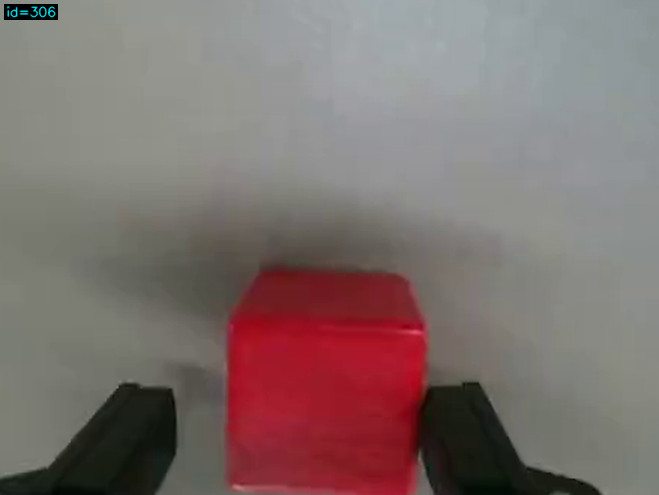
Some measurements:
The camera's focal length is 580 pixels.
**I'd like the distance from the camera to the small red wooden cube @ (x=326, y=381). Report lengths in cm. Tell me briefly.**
It's roughly 13.7 centimetres from the lens.

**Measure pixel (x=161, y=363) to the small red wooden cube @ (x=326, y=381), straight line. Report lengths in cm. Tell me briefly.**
approx 7.9 centimetres

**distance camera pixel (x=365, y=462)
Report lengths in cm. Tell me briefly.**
14.0 centimetres, roughly.

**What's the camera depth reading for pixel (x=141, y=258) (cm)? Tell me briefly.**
Looks like 18.8 centimetres.

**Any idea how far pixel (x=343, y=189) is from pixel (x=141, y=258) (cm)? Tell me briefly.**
6.8 centimetres

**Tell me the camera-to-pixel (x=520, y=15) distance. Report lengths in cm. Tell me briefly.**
Pixel (x=520, y=15) sits about 17.0 centimetres away.

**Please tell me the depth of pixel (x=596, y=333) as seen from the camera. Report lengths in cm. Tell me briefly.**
Approximately 18.8 centimetres.

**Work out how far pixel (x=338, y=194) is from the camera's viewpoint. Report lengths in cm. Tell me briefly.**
I'd estimate 18.2 centimetres.

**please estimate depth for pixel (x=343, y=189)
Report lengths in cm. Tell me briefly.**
Pixel (x=343, y=189) sits about 18.2 centimetres away.

